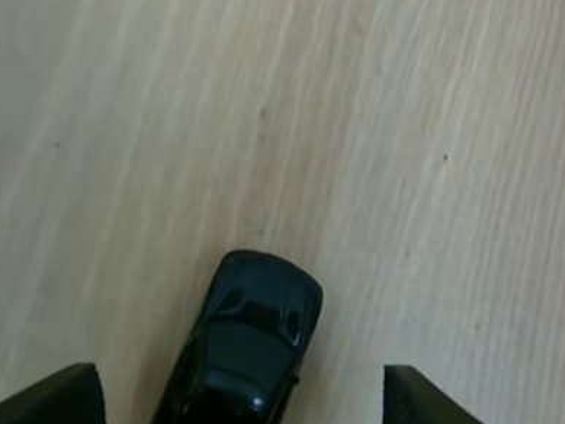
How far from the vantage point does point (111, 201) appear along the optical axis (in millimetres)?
145

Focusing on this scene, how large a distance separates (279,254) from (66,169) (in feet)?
0.191

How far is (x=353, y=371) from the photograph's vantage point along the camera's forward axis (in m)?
0.145

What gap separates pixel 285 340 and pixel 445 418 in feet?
0.155

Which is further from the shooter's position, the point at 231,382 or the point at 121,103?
the point at 121,103

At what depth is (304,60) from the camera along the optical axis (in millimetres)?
157

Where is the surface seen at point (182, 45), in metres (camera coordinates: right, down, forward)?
(-0.027, -0.044, 0.154)

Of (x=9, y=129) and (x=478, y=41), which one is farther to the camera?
(x=478, y=41)

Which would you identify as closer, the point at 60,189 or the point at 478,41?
the point at 60,189

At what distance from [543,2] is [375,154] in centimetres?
7.4

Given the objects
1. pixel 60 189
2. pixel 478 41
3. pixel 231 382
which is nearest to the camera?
pixel 231 382

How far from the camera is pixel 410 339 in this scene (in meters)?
0.149

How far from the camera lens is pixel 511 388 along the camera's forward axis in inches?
5.90

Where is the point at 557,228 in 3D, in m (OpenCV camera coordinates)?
(0.079, 0.005, 0.159)

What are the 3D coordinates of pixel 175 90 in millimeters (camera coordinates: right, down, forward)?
(-28, -32, 152)

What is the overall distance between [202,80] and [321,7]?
0.132 feet

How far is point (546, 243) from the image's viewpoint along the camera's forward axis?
0.158 meters

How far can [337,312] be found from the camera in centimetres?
14.7

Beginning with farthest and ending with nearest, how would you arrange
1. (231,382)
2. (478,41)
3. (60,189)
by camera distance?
(478,41) → (60,189) → (231,382)

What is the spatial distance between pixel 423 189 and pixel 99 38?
96 millimetres

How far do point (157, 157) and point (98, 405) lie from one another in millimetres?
63

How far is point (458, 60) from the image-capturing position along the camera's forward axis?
0.536 feet

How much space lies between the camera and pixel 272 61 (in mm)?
156
